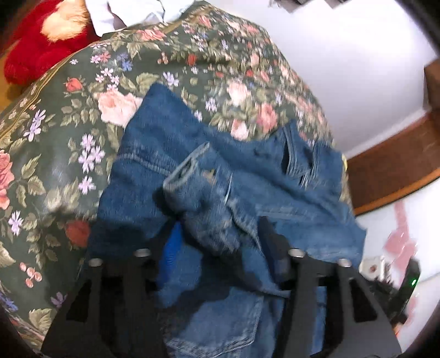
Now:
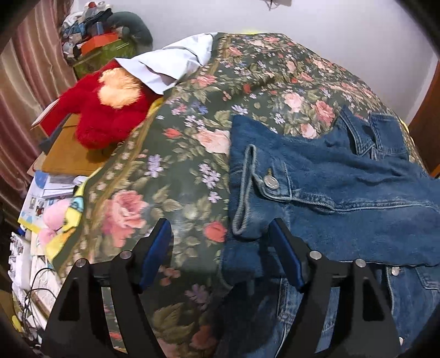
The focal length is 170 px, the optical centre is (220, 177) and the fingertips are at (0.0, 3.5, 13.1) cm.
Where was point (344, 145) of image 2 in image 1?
[275, 160]
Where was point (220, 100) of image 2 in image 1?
[153, 61]
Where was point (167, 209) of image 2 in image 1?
[30, 190]
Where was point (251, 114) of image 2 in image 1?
[181, 89]
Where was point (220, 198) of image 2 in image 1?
[93, 188]
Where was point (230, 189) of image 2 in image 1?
[110, 178]
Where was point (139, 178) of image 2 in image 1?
[18, 139]
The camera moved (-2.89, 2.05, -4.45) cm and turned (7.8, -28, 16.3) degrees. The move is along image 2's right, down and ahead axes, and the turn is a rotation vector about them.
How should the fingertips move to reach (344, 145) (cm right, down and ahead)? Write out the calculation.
Same point in image 1: (275, 160)
Lens distortion: too large to triangulate
Depth ≈ 22.6 cm
Right of the camera ≈ 20.7 cm
Down from the camera ≈ -5.3 cm
Offset = (right, down, depth) - fingertips = (20.7, -5.3, 22.6) - (0.0, 3.5, 13.1) = (20.7, -8.8, 9.5) cm
If I closed now, would that point be between the fingertips? no
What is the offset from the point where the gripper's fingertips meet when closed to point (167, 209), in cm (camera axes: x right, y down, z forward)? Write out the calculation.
Same point in image 1: (30, 190)
Lens distortion: too large to triangulate
Depth ≈ 14.7 cm
Right of the camera ≈ -4.8 cm
Down from the camera ≈ 2.9 cm
Offset = (right, down, depth) - fingertips = (-4.8, 2.9, 14.7) - (0.0, 3.5, 13.1) = (-4.8, -0.6, 1.6) cm
If I closed now, would that point be between the fingertips? no
